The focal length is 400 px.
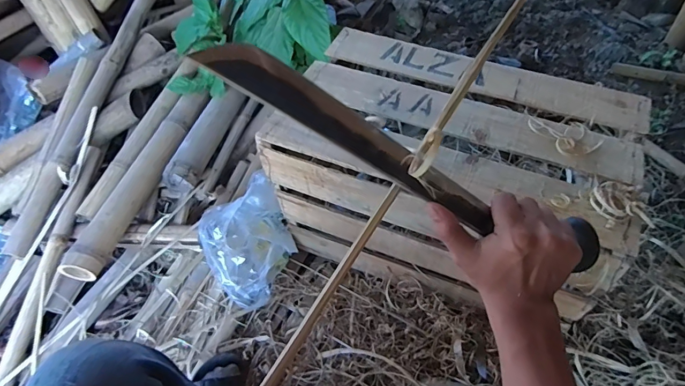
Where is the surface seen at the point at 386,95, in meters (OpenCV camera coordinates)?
(0.081, -0.173, 0.715)

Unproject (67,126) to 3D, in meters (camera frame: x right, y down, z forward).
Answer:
(-0.678, -0.164, 1.064)

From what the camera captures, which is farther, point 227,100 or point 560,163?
point 227,100

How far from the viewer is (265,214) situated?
35.06 inches

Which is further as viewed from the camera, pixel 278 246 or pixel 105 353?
pixel 278 246

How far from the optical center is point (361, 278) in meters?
0.854

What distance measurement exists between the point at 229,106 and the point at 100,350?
0.858 meters

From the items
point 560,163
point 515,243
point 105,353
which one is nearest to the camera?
point 515,243

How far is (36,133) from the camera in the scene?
3.576 ft

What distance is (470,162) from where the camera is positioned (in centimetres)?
61.0

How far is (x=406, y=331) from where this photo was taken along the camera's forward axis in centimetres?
75.4

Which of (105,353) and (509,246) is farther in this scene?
(105,353)

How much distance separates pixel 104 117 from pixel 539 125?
1058 millimetres

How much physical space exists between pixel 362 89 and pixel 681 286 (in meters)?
0.704

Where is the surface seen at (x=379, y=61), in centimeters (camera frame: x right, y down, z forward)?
(7.4, -25.2, 78.1)

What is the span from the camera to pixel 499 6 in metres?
1.476

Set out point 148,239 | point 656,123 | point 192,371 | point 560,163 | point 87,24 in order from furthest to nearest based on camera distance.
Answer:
point 87,24
point 656,123
point 148,239
point 192,371
point 560,163

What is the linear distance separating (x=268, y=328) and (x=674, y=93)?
1308mm

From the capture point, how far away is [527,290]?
32.7 centimetres

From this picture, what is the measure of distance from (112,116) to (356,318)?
0.844 meters

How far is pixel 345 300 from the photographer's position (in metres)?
0.841

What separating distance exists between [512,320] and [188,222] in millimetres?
838

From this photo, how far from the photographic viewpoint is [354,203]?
0.685 meters
